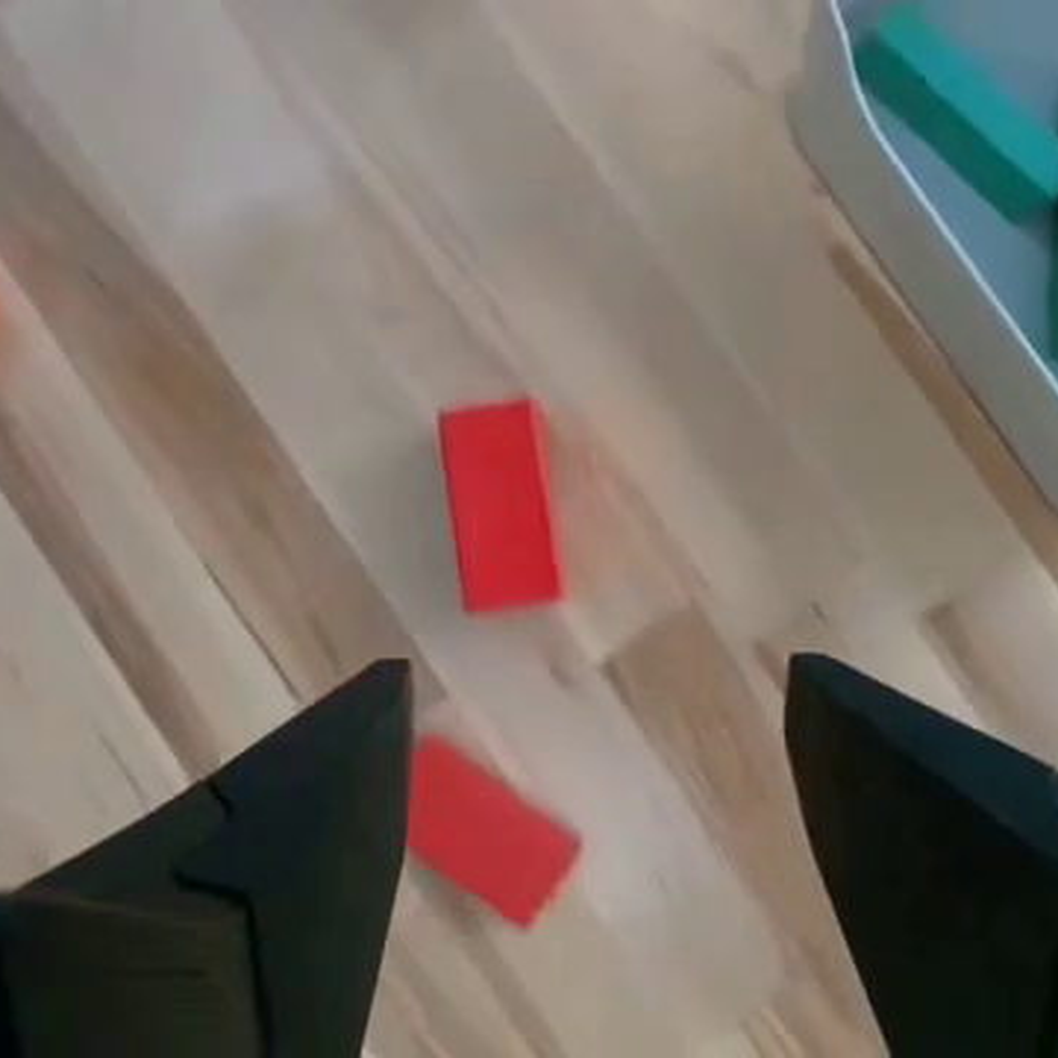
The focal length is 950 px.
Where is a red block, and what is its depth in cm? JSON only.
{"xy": [492, 841], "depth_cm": 29.2}
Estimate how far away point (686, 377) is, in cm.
30.5
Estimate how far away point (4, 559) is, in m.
0.318
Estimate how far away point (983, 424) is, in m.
0.299
